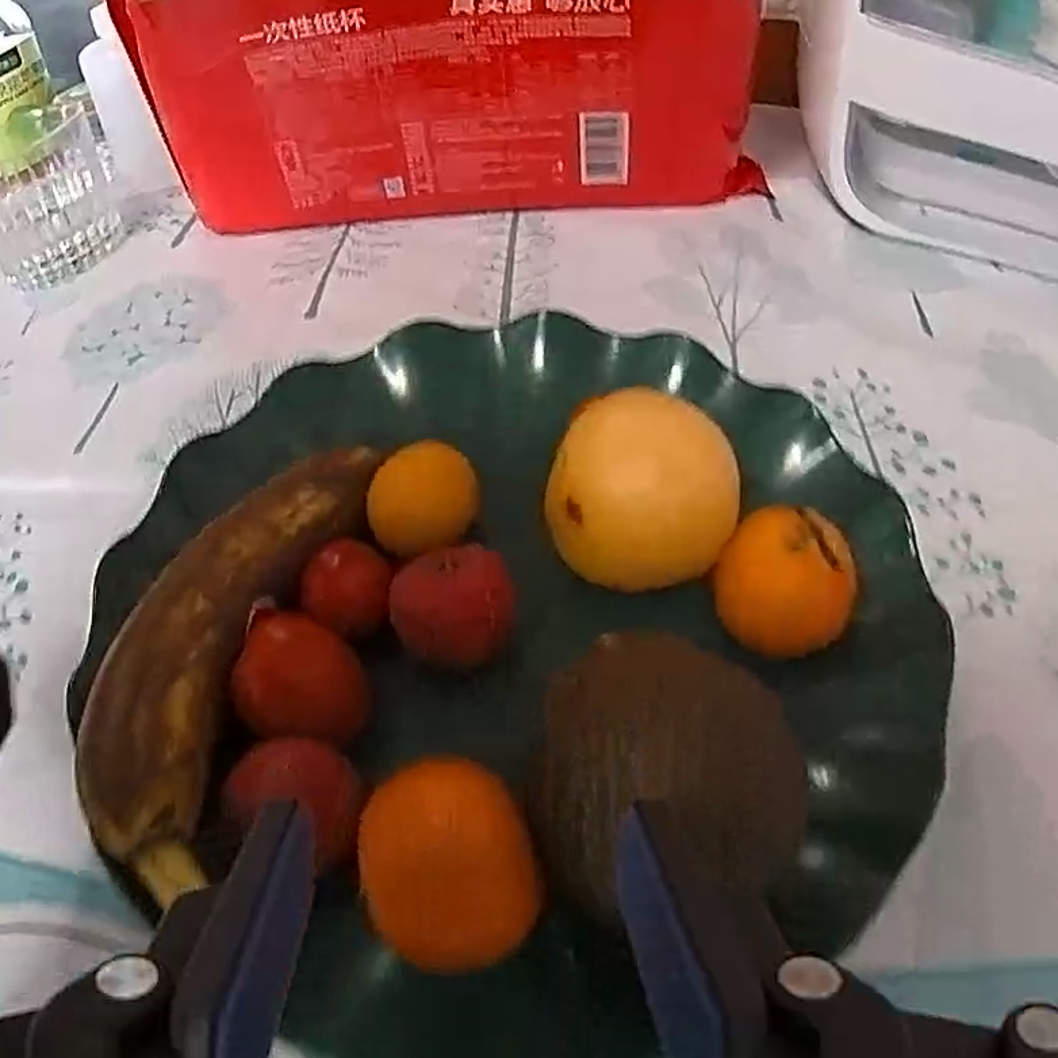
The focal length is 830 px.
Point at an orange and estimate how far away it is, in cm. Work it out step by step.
Location: (449, 865)
Edge pixels: (360, 889), (533, 843)
Apparent size = sqrt((533 - 360)**2 + (889 - 843)**2) = 179 px
Real size ~ 3.7 cm
Depth = focal length * real size / apparent size = 830 * 3.7 / 179 = 17.2 cm
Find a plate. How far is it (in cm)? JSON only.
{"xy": [517, 378], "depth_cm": 27.5}
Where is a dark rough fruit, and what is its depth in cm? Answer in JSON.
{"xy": [666, 743], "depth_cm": 15.2}
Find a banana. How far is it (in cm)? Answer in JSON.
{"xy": [206, 635], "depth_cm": 20.3}
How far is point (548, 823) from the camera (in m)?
0.16
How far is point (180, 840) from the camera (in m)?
0.17
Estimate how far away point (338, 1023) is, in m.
0.16
